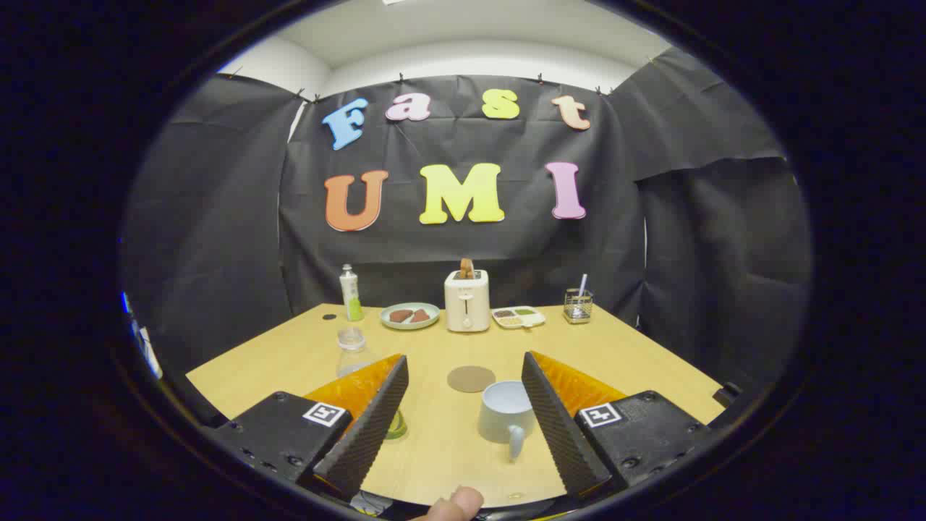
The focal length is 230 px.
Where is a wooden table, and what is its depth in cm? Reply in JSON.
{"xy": [289, 355], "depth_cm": 39.4}
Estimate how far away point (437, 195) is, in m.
0.921
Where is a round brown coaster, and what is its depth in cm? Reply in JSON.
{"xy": [470, 378], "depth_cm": 39.6}
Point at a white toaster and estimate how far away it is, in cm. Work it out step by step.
Location: (466, 300)
Endpoints: (445, 302), (488, 300)
Size in the image = sqrt((488 - 445)^2 + (302 - 300)^2) = 43 px
Real size ≈ 12.0 cm
Depth = focal length * real size / size in the image = 230 * 12.0 / 43 = 64.2 cm
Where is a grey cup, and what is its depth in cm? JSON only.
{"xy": [505, 408], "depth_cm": 21.4}
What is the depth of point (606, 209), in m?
0.945
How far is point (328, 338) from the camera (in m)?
0.537
